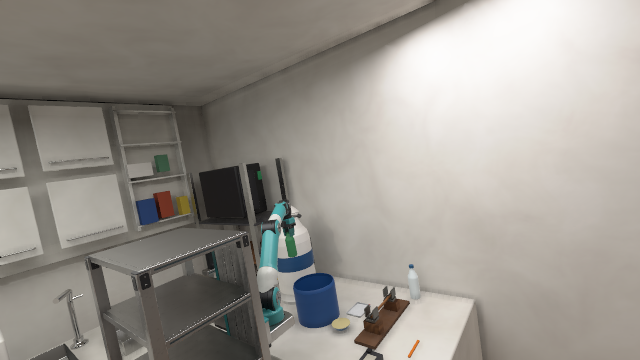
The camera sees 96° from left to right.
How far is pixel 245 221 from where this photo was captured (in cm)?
252.4

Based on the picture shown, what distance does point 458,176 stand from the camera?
1789mm

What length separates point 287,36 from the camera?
1877mm

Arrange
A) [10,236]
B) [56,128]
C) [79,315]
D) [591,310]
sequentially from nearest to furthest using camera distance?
[591,310] < [10,236] < [56,128] < [79,315]

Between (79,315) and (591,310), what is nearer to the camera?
(591,310)

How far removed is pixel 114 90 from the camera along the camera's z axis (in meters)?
2.37

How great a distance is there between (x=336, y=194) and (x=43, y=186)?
7.315 feet

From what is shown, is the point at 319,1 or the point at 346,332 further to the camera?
the point at 346,332

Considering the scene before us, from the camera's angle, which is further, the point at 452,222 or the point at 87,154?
the point at 87,154

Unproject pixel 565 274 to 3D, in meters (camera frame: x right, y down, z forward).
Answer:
(1.306, 0.503, 1.544)

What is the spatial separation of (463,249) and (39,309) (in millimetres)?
3113

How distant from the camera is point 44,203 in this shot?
7.169 feet

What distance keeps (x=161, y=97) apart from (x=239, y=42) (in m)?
1.37

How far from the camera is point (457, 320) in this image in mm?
1666

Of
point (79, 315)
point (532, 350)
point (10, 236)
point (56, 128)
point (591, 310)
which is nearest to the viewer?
point (591, 310)

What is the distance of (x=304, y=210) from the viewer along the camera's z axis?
2627 mm

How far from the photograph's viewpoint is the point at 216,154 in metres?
3.33

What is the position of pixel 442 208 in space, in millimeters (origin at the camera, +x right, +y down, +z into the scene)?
(793, 185, 1879)

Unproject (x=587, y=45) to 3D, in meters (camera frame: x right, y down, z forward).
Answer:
(1.250, -0.628, 1.356)

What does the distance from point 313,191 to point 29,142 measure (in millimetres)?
2160

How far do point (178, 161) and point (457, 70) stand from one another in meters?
2.63

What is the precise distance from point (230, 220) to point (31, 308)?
154.4 cm

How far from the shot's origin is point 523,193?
1.60 meters
